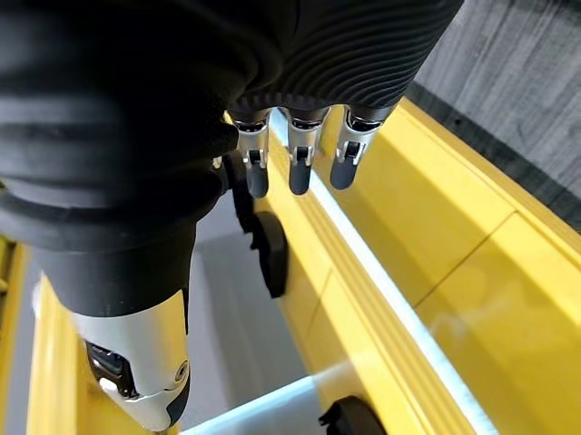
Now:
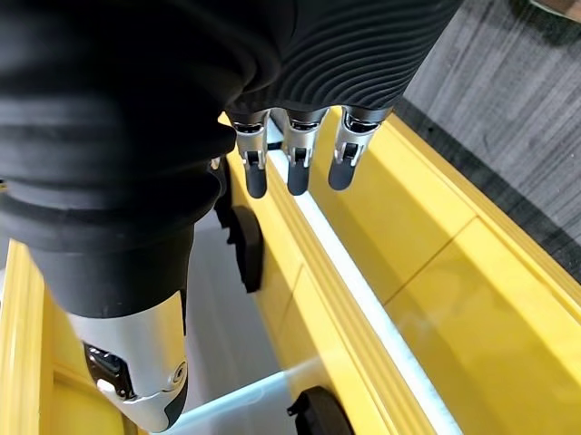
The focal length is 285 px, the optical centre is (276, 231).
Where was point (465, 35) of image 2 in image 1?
[492, 22]
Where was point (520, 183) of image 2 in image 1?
[560, 173]
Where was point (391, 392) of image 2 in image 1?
[433, 403]
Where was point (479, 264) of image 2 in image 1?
[520, 262]
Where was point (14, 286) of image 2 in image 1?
[50, 296]
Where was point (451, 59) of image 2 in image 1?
[478, 47]
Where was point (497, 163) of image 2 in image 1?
[534, 154]
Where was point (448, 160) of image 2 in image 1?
[480, 153]
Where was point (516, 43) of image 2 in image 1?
[550, 25]
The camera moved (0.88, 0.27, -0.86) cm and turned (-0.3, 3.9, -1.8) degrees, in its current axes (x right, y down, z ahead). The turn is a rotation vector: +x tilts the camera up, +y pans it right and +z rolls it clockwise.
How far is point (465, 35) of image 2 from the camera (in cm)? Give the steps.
Same point in image 1: (492, 22)
Lens distortion: small
With the camera's turn undone = (492, 22) rotated by (0.3, -3.9, 1.8) degrees = (470, 36)
Shift in x = 470 - 465 = 5 px, too small to triangulate
Estimated depth: about 68.5 cm
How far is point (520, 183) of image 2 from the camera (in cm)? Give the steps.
Same point in image 1: (560, 173)
Lens distortion: small
With the camera's turn undone = (560, 173) rotated by (0.3, -3.9, 1.8) degrees = (526, 183)
Shift in x = 526 - 520 = 6 px, too small to triangulate
Estimated depth: about 63.2 cm
